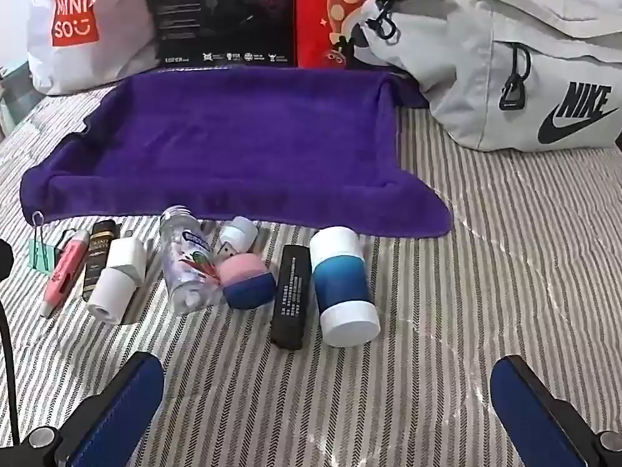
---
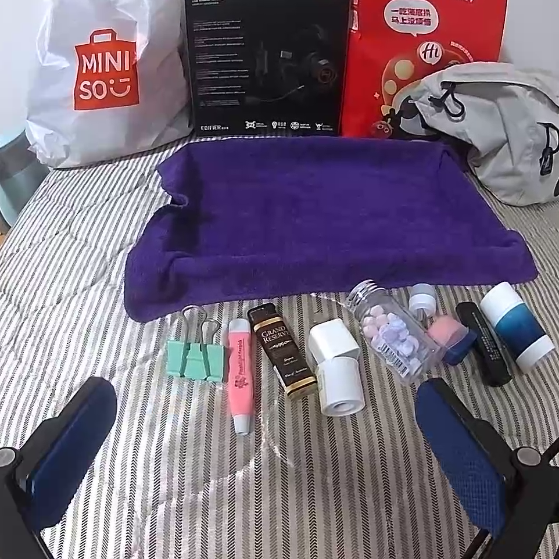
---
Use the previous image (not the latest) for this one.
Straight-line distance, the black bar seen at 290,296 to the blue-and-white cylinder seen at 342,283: 0.040 m.
